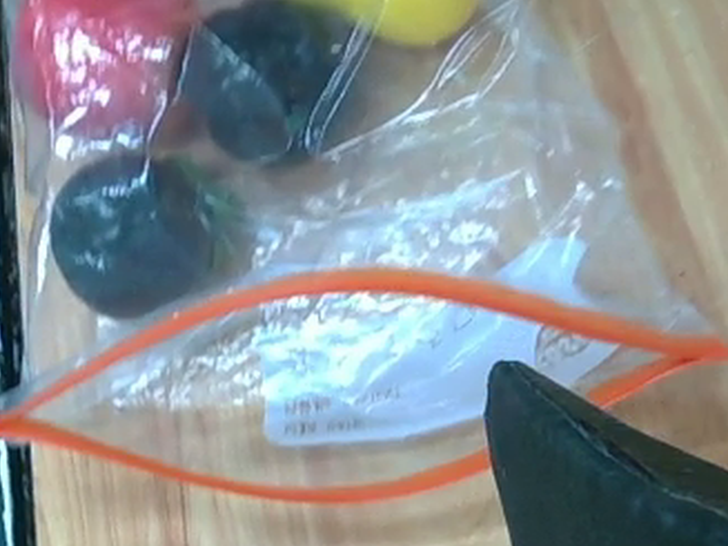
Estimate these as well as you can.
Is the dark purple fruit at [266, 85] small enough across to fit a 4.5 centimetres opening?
no
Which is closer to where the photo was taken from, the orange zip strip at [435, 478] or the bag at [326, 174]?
the orange zip strip
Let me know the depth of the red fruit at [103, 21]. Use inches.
12.9 inches
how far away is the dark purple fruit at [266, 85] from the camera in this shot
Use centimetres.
32.6 centimetres
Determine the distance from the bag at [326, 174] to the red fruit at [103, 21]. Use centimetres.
10.8 centimetres
